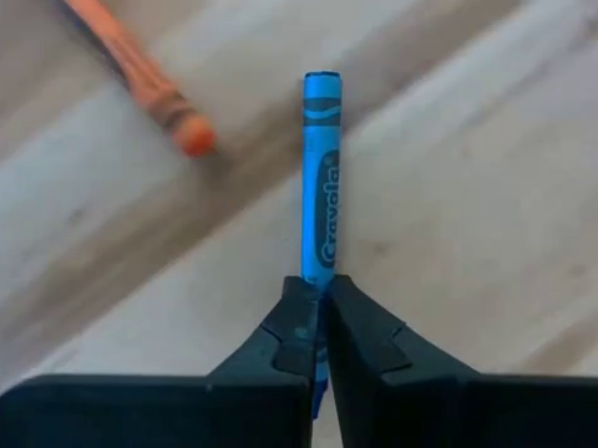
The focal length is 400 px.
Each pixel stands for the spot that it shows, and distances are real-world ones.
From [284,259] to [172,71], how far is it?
5.3cm

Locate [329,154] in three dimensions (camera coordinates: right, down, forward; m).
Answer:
(0.007, -0.016, 0.095)

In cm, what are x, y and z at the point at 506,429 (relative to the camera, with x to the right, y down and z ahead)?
(1.9, 1.8, 3.6)

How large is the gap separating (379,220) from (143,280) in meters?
0.063

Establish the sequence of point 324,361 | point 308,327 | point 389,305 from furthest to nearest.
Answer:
point 389,305 → point 324,361 → point 308,327

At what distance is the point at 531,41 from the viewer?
0.104m

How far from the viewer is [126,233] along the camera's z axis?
9.9 centimetres

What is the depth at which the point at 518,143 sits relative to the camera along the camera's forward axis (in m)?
0.109

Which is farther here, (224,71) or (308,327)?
(224,71)

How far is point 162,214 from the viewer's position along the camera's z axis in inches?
3.91

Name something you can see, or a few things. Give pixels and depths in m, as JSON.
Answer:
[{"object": "blue crayon", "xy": [323, 174], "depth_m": 0.095}, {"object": "orange crayon", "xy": [138, 88], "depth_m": 0.090}]

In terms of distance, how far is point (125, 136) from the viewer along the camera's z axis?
0.094m

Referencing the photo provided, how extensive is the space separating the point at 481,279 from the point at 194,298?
0.264 ft

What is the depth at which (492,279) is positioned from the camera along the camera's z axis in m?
0.117

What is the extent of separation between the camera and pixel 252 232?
0.104m

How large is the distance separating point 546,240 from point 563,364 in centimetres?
4.2

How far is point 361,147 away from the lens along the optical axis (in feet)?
0.338

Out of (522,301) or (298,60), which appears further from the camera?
(522,301)
